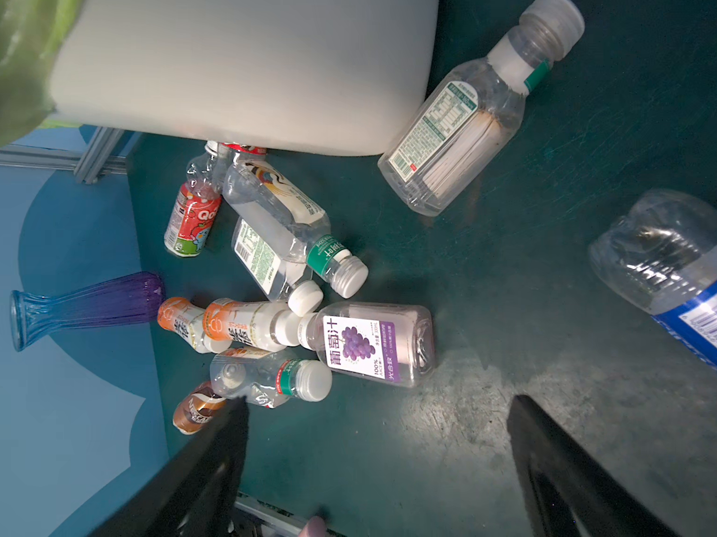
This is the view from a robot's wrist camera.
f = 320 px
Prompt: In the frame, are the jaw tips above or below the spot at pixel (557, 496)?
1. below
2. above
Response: 2. above

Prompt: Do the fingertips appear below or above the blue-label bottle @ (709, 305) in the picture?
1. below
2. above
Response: 1. below

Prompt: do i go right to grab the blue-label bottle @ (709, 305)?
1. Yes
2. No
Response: 1. Yes

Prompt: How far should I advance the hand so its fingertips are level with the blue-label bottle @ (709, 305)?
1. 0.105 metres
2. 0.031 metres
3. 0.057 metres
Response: 3. 0.057 metres

